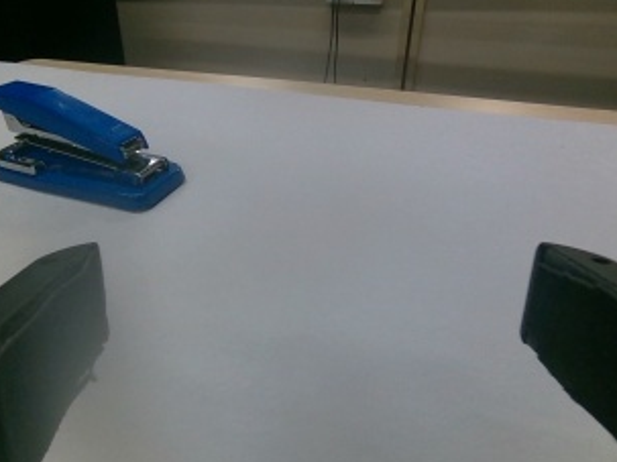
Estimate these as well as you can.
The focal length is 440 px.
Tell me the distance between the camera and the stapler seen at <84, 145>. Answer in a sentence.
From the viewpoint of this photo, the stapler seen at <84, 145> is 261 mm away.
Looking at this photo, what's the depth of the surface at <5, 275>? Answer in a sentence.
The estimated depth of the surface at <5, 275> from the camera is 210 mm.
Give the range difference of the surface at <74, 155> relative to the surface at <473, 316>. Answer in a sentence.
The additional distance from the camera to the surface at <74, 155>, beyond the surface at <473, 316>, is 76 mm.
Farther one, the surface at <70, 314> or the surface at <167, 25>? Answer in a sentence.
Between the surface at <70, 314> and the surface at <167, 25>, the more distant from the lens is the surface at <167, 25>.
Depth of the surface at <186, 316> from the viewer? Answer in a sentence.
The distance between the lens and the surface at <186, 316> is 191 mm.
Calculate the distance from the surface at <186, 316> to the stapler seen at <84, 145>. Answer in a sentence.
The distance of the surface at <186, 316> from the stapler seen at <84, 145> is about 142 mm.
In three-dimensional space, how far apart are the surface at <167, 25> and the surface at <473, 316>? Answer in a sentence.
The direct distance between the surface at <167, 25> and the surface at <473, 316> works out to 1628 mm.
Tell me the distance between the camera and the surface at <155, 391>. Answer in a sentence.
The image puts the surface at <155, 391> at a depth of 160 mm.
